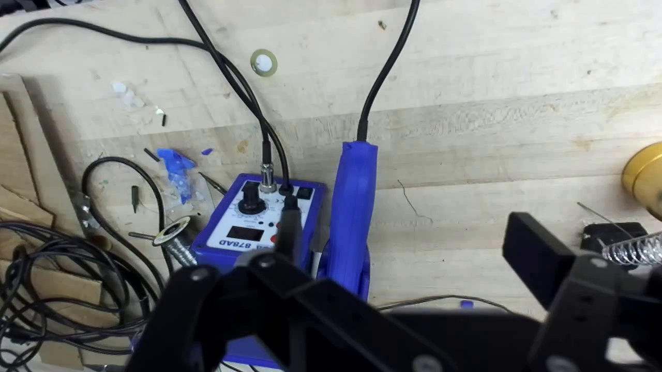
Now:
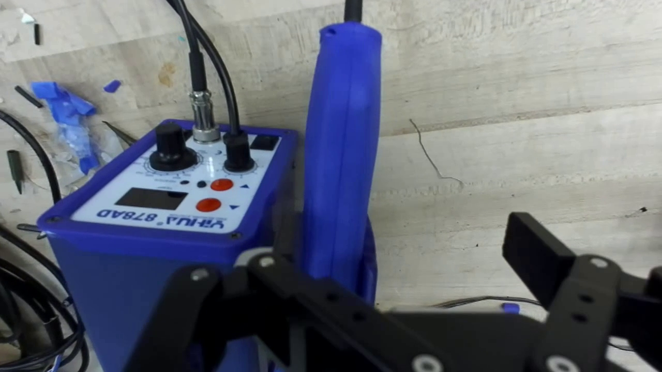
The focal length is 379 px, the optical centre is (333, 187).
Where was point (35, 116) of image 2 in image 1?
[153, 166]
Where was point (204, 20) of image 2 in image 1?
[270, 118]
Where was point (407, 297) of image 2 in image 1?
[395, 294]
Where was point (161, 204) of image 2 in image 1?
[251, 237]
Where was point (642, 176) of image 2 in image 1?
[550, 221]
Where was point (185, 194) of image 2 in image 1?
[263, 231]
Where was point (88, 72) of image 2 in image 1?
[192, 142]
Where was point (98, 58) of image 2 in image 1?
[200, 135]
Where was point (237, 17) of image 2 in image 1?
[290, 117]
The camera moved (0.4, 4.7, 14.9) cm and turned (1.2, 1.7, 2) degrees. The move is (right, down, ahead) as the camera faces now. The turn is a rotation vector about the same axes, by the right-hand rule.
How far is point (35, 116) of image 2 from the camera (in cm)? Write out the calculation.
Match in image 1: (153, 166)
Lens distortion: small
Without the rotation = (153, 166) rotated by (-1.2, -1.7, -2) degrees = (139, 180)
Disparity in x = 139 − 35 = 104 px
Pixels from centre = 139 − 333 = -194 px
Depth = (focal length × move right − pixels from centre × move ahead) / disparity = (379 × 0.4 − (-194) × 14.9) / 104 = (151.6 − (-2890.6)) / 104 = 3042.2 / 104 = 29.3 cm
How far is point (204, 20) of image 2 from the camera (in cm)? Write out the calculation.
Match in image 1: (270, 118)
Lens distortion: small
Without the rotation = (270, 118) rotated by (-1.2, -1.7, -2) degrees = (256, 128)
Disparity in y = 128 − 20 = 108 px
Pixels from centre = 128 − 187 = -59 px
Depth = (focal length × move down − pixels from centre × move ahead) / disparity = (379 × 4.7 − (-59) × 14.9) / 108 = (1781.3 − (-879.1)) / 108 = 2660.4 / 108 = 24.6 cm
